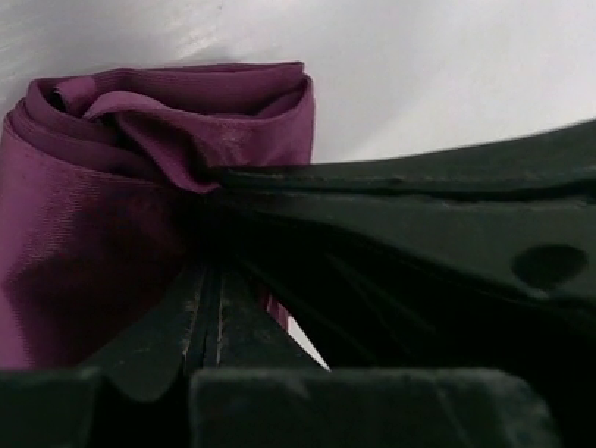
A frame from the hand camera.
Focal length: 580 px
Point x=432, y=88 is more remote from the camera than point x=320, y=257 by 9.7 centimeters.
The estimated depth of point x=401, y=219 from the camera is 9.4 centimeters.
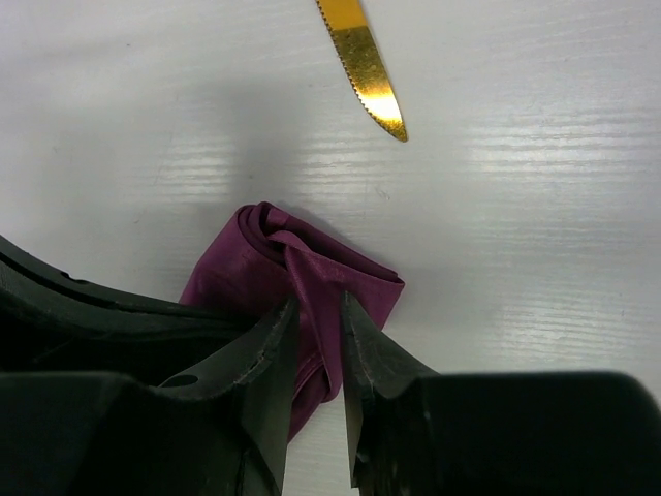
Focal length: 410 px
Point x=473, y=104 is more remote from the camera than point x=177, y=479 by 10.9 centimeters.
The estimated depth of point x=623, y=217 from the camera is 15.5 centimeters.
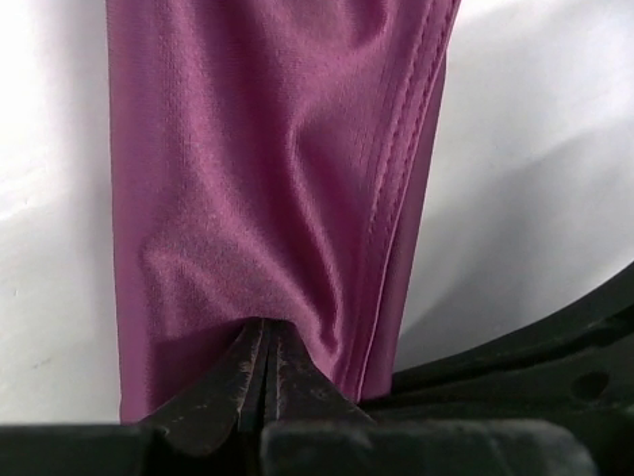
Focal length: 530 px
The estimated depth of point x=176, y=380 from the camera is 13.7 centimeters.
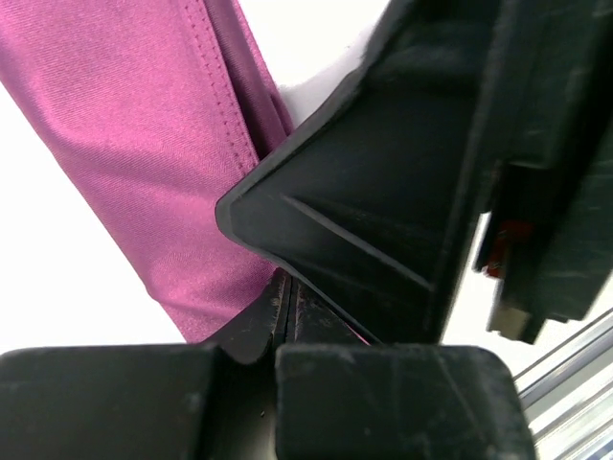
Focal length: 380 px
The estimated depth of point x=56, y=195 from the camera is 14.5 centimeters.
